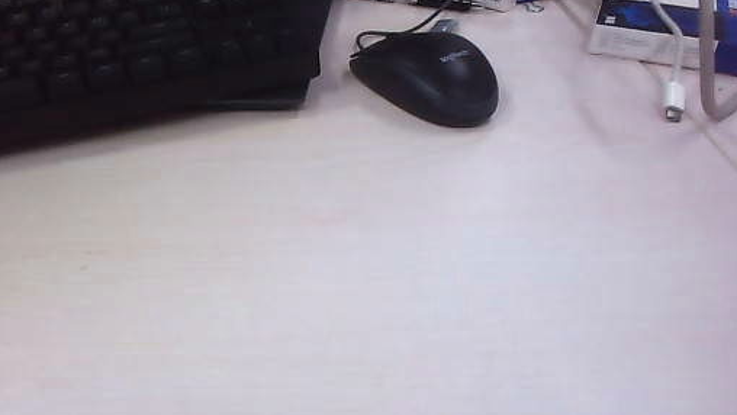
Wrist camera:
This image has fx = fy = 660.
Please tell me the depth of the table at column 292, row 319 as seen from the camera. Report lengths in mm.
Looks like 279 mm.
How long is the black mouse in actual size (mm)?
Roughly 90 mm.
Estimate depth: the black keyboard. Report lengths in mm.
It's about 404 mm away.
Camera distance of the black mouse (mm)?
391 mm, roughly.
